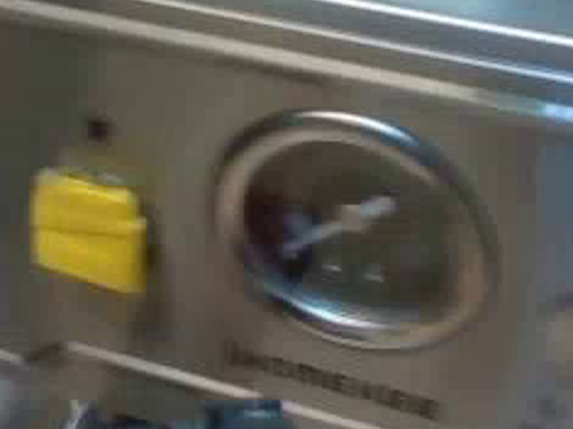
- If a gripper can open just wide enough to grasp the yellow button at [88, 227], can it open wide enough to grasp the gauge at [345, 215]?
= no
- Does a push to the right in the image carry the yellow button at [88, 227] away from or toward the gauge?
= toward
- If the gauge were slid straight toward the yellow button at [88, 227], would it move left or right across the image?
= left
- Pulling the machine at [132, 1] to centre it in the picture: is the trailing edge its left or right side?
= left
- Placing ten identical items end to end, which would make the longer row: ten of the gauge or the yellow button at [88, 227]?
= the gauge
